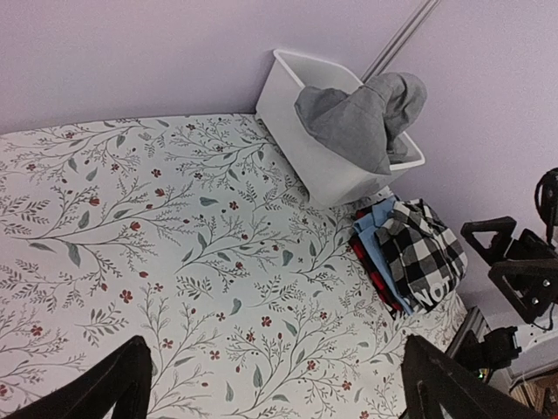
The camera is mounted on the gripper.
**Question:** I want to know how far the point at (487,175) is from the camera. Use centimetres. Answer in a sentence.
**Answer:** The point at (487,175) sits 63.1 cm from the camera.

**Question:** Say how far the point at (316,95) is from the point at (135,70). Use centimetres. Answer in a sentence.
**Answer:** The estimated distance from the point at (135,70) to the point at (316,95) is 31.4 cm.

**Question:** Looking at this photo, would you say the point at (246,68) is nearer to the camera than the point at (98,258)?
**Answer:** No.

